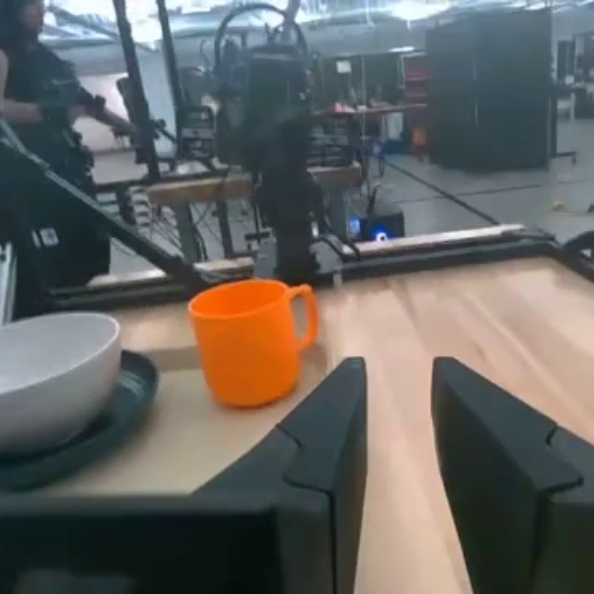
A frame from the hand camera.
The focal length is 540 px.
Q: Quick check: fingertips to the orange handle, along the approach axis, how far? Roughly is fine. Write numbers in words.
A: Fifteen inches
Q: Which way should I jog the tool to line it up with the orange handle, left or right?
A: Left
